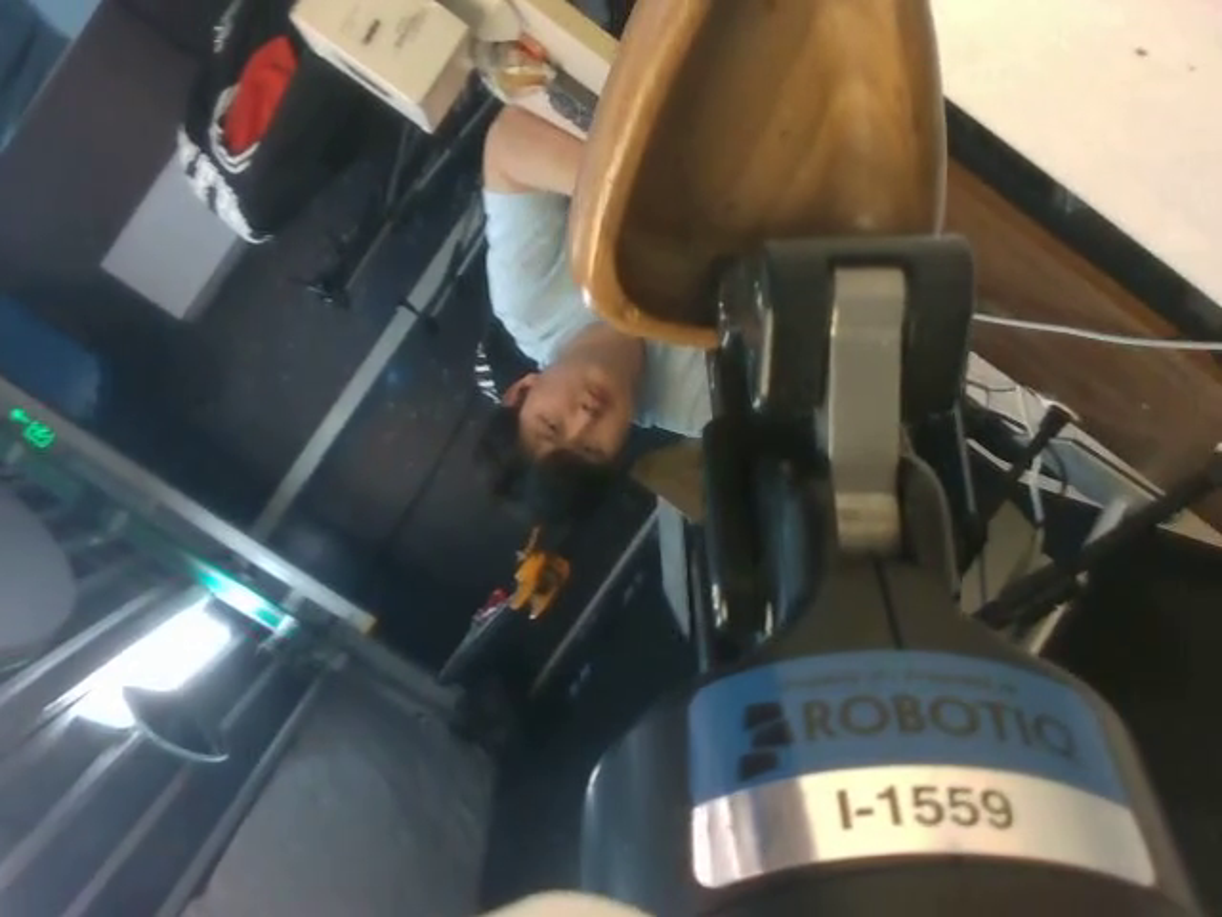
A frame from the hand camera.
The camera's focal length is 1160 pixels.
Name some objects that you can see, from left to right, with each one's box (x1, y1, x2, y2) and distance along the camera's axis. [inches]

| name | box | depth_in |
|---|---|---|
| white box | [101, 155, 246, 321] | 186.4 |
| black jacket | [179, 0, 376, 243] | 94.6 |
| red cloth | [223, 36, 298, 155] | 96.1 |
| white box | [292, 0, 472, 132] | 44.5 |

